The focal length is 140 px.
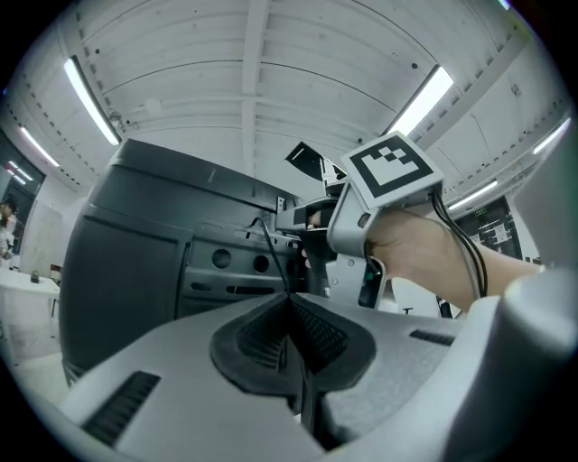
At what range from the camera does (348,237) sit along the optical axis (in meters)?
0.096

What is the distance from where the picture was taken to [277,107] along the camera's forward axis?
1110 millimetres

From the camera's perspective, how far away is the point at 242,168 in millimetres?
1934

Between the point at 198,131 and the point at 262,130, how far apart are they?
0.794 metres

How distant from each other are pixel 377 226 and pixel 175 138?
2.279m

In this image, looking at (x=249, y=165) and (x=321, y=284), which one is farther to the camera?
(x=249, y=165)

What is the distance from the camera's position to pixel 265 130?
1365 millimetres

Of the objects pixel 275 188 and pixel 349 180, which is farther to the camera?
pixel 275 188

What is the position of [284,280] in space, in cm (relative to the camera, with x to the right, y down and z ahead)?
(-0.6, 9.3, 24.3)

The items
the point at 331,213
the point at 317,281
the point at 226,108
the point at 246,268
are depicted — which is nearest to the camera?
the point at 331,213

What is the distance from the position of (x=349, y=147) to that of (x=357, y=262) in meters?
1.925

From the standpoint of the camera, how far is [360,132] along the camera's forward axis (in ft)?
4.194

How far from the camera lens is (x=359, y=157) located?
10.6 centimetres

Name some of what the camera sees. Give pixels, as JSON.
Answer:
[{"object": "cable", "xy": [272, 253]}]

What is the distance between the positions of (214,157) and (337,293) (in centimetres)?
221.3

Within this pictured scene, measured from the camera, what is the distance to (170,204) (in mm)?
239

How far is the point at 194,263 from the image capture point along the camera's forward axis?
0.169m

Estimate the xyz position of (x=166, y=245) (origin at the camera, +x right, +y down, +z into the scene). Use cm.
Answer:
(-23.5, 3.1, 21.3)
